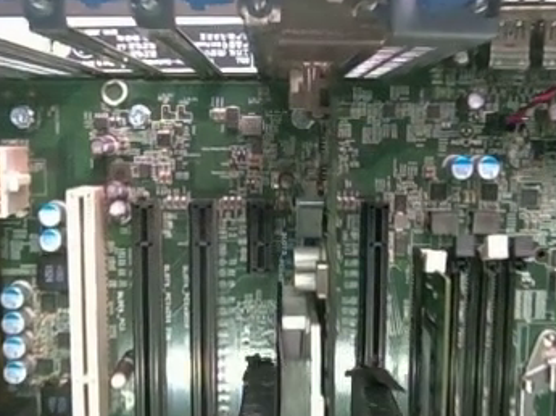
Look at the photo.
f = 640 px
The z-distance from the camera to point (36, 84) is 22 cm.
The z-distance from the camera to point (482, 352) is 23 cm.
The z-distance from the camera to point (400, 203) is 23 cm.
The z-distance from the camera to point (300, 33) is 12 cm.
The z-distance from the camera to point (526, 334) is 24 cm.
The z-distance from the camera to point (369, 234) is 23 cm.
